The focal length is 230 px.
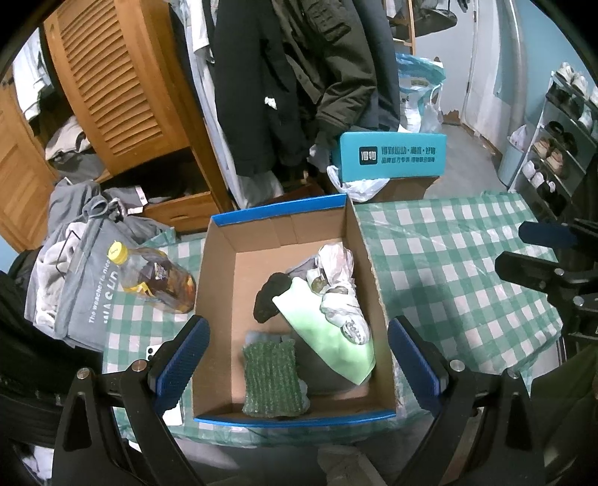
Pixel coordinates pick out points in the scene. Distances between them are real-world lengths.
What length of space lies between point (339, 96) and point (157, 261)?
0.54 m

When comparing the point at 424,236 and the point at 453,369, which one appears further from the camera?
the point at 424,236

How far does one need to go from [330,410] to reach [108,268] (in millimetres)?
579

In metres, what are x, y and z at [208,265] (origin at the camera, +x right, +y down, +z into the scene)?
(-0.134, 0.020, 0.326)

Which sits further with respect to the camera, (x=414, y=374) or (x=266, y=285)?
(x=266, y=285)

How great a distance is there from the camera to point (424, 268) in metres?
0.38

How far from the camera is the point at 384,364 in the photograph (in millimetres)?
231

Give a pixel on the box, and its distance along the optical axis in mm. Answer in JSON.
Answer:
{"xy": [292, 221], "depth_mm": 376}

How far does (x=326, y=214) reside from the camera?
366mm

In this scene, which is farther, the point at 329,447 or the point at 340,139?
the point at 340,139

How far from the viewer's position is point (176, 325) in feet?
1.25

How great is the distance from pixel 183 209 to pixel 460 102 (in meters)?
2.11

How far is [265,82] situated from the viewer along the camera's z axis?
46.4 cm

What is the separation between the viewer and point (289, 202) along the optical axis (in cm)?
34.0

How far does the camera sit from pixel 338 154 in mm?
563

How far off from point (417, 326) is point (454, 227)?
25.3 cm

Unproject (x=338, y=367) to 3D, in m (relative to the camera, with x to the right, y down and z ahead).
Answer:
(0.053, 0.152, 0.272)

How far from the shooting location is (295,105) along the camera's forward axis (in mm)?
499
